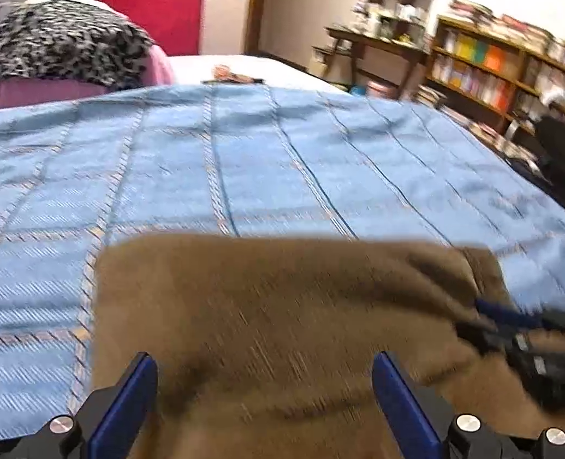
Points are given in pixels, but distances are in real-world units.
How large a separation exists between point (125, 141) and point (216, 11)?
11.770ft

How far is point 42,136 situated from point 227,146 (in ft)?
1.089

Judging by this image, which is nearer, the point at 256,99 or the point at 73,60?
the point at 256,99

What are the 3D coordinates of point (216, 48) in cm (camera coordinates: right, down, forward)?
(-71.0, -207.4, 336.0)

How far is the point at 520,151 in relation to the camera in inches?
67.94

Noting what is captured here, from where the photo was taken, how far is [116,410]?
2.81 inches

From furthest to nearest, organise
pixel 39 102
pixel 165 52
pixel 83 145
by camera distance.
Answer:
pixel 165 52, pixel 39 102, pixel 83 145

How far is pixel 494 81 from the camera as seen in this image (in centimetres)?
188.9

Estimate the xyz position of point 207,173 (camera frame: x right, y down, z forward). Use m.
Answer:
(-0.100, -0.077, 0.438)

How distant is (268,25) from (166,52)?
298.1 cm

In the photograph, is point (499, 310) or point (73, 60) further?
point (73, 60)

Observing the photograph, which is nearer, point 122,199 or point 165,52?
point 122,199

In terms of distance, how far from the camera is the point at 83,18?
0.851 m

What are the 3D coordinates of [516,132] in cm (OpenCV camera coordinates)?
(157.1, -69.6, 178.9)

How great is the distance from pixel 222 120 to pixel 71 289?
1.404 feet

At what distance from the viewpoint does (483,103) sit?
1.996 m

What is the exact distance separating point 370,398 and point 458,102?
274.2 cm

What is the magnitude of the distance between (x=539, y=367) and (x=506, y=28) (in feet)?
8.221

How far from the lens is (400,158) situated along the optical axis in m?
0.593

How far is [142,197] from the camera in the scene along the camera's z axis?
1.205 feet

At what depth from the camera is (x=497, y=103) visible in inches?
75.30

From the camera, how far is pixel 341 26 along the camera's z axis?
10.144 ft

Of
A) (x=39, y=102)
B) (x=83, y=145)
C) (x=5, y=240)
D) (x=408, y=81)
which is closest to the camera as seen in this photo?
(x=5, y=240)
